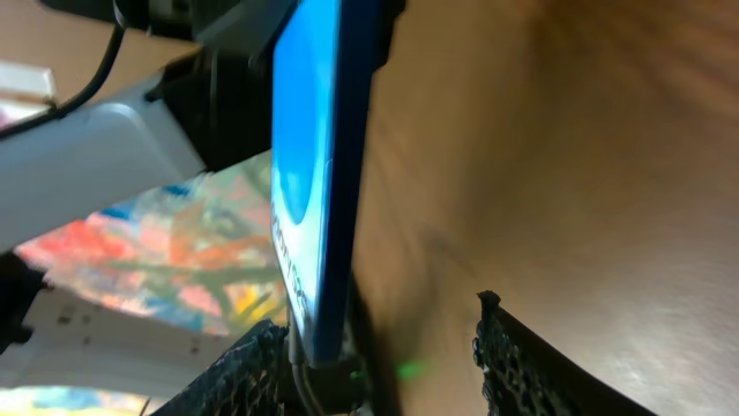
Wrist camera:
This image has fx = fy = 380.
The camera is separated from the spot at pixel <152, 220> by 94.9 centimeters.
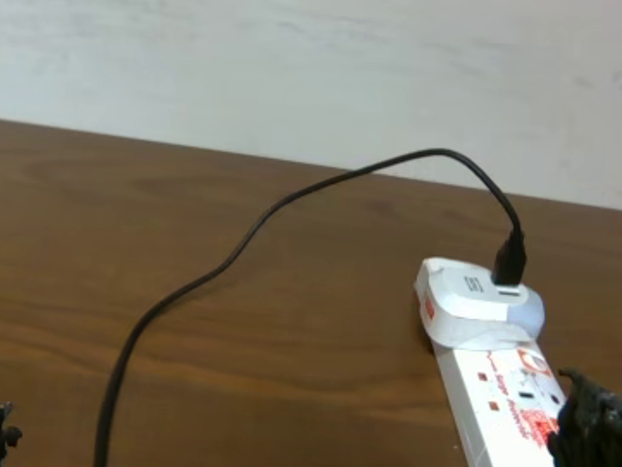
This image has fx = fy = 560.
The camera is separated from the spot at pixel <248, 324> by 36.6 centimeters.
